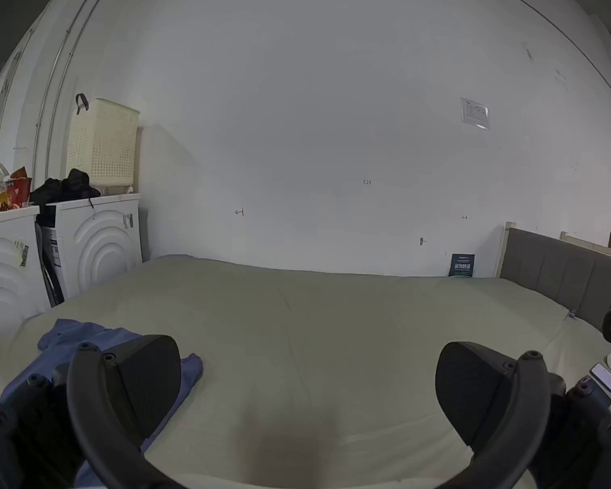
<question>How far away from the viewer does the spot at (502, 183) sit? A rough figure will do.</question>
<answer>Approximately 103 cm.</answer>
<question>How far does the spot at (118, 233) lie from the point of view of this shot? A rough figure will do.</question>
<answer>Approximately 90 cm.</answer>
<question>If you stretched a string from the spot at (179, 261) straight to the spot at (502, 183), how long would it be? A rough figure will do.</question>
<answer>Approximately 191 cm.</answer>
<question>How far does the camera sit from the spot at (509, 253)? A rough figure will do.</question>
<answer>Approximately 99 cm.</answer>
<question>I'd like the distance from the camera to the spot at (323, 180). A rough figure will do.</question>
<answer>Approximately 109 cm.</answer>
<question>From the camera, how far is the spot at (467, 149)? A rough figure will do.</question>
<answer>Approximately 101 cm.</answer>
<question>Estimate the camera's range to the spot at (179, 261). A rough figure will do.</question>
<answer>Approximately 108 cm.</answer>
